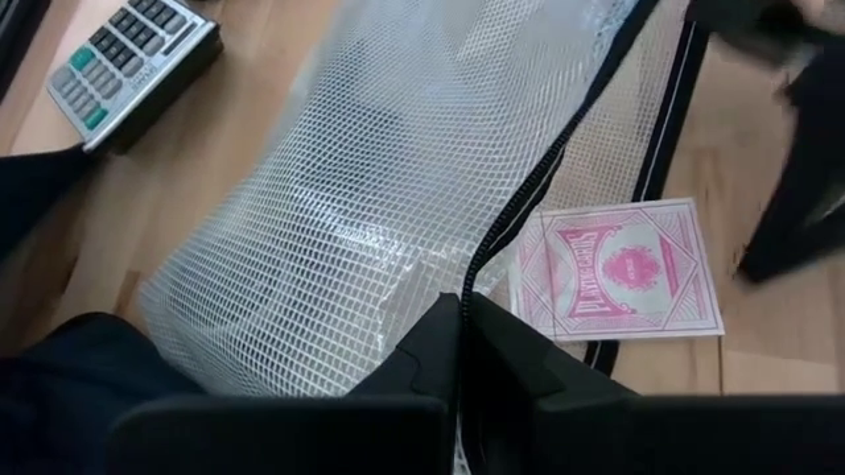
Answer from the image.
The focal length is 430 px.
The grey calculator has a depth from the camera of 12.1 inches.
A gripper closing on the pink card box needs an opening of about 2.7 inches.
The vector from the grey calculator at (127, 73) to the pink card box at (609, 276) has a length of 13.9 inches.
